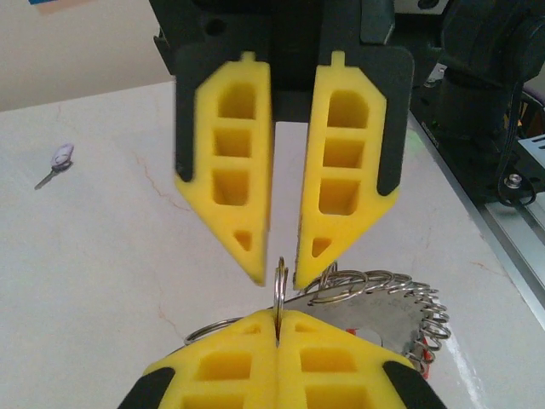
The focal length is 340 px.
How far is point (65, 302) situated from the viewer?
11.21 inches

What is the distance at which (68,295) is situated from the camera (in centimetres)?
28.9

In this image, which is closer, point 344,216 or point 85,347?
point 344,216

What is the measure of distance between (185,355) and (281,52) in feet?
0.306

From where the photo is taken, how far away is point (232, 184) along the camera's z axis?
0.321 ft

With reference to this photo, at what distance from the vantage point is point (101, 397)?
0.227 m

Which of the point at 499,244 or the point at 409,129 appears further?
the point at 409,129

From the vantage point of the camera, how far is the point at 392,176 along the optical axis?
91 millimetres

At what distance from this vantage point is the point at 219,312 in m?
0.258

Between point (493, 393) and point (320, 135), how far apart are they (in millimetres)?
206

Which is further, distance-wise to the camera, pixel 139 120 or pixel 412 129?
pixel 139 120

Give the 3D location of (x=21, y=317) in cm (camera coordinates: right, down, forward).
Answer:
(-21.3, 9.6, 28.1)

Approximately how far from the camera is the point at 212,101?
0.303 ft

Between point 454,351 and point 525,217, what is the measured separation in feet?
0.460

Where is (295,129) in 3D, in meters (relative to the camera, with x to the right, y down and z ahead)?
(0.028, -0.089, 0.405)

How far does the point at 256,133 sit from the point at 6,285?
1.104 ft

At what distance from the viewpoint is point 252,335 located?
0.248 ft

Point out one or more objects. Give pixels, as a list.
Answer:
- grey keyring (280, 294)
